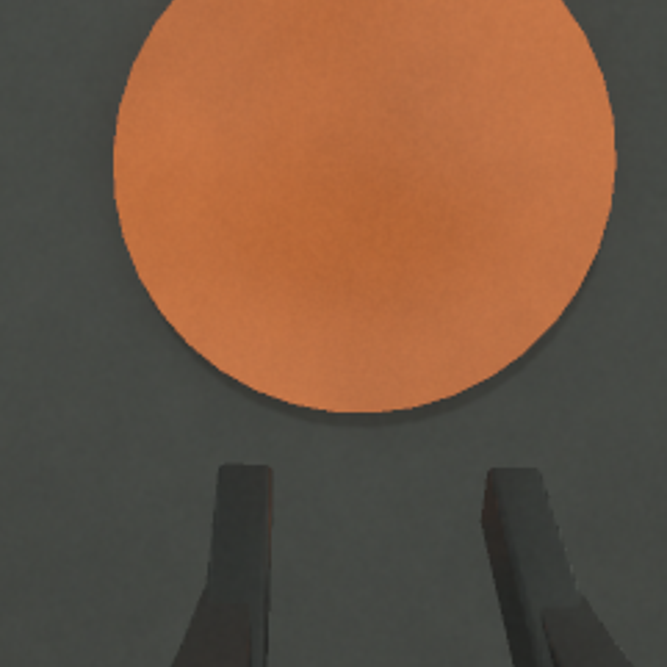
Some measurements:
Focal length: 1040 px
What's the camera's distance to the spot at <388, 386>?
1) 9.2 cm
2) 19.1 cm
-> 2)
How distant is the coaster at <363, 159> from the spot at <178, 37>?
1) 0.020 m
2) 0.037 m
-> 2)
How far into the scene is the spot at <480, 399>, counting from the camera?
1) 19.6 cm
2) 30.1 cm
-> 1)
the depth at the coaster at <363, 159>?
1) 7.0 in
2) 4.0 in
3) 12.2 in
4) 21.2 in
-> 1)
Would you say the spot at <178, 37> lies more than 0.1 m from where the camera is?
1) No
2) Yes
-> 2)
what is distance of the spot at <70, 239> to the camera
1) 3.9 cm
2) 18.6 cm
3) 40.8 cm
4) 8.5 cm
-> 2)
